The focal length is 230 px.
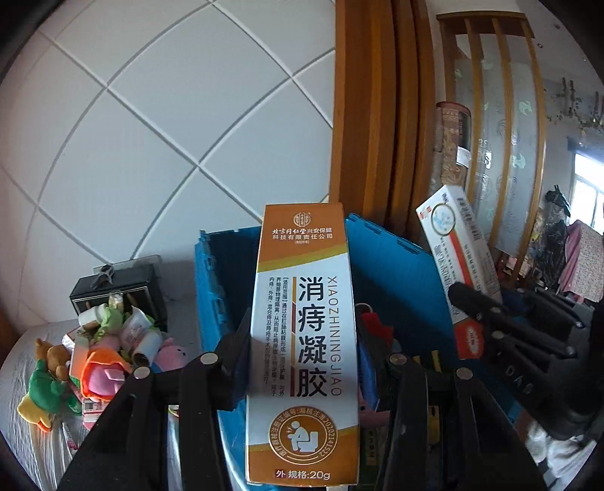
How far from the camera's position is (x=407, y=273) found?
469mm

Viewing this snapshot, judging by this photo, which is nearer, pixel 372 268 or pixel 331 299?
pixel 331 299

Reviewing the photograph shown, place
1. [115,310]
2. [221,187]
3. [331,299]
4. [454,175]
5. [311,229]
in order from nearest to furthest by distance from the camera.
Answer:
1. [331,299]
2. [311,229]
3. [115,310]
4. [221,187]
5. [454,175]

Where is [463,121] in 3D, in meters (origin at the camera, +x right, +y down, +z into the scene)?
(0.839, -0.692, 0.822)

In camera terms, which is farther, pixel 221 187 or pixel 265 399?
pixel 221 187

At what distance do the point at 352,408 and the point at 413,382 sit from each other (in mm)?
28

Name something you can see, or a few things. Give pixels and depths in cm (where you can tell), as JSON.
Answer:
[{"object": "wood-slatted glass partition", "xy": [502, 125]}, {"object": "upright orange-and-white medicine box", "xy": [304, 340], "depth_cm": 9.3}, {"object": "white tiled wall", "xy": [159, 125], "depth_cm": 49.1}, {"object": "small black box", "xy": [125, 287], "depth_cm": 47.0}]

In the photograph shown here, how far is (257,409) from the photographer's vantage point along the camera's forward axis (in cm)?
7.5

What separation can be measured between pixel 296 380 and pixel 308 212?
9.1 cm

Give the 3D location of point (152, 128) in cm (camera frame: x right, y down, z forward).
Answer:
(-42.1, -35.9, 48.6)

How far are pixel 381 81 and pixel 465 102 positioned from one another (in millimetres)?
865

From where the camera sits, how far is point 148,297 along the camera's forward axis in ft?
1.670

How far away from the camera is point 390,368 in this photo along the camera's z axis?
0.071m

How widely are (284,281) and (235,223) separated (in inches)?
26.12

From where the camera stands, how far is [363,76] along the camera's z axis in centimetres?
58.9

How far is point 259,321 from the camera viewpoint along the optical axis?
0.322ft

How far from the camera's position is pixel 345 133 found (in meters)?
0.660

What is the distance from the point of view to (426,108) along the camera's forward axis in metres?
0.714
